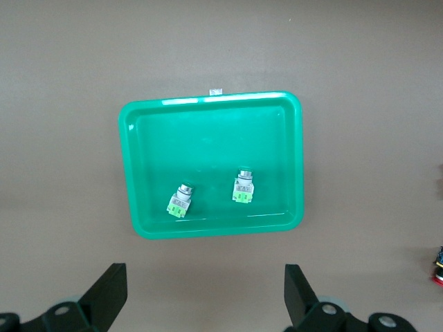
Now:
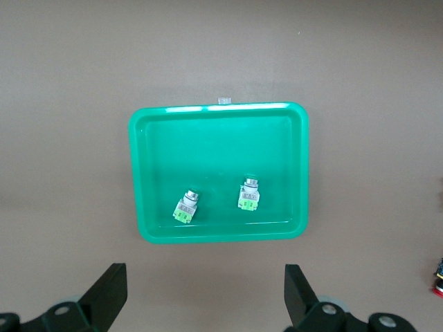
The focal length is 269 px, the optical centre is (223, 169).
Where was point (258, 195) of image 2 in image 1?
[252, 187]
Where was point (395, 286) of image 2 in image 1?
[394, 275]
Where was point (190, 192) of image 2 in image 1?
[183, 186]
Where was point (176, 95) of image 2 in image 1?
[166, 88]
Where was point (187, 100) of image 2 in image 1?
[178, 92]
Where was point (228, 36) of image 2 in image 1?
[217, 25]
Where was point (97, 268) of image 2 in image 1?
[92, 265]
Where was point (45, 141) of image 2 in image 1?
[35, 138]
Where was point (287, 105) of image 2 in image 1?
[280, 94]
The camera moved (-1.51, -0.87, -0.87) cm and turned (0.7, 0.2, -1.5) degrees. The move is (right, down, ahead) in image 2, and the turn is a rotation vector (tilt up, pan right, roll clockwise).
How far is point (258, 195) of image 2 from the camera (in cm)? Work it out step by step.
Match in image 1: (252, 187)
Lens distortion: small
With the camera's turn undone = (252, 187) rotated by (-0.7, -0.2, 1.5) degrees = (251, 191)
Disparity in x = 251 - 258 = -7 px, too small to triangulate
Depth: about 51.1 cm
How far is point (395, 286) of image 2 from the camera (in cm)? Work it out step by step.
Match in image 1: (394, 275)
Lens distortion: small
With the camera's turn undone = (394, 275) rotated by (-0.7, -0.2, 1.5) degrees = (391, 283)
Disparity in x = 391 - 395 = -4 px, too small to triangulate
Depth: about 58.0 cm
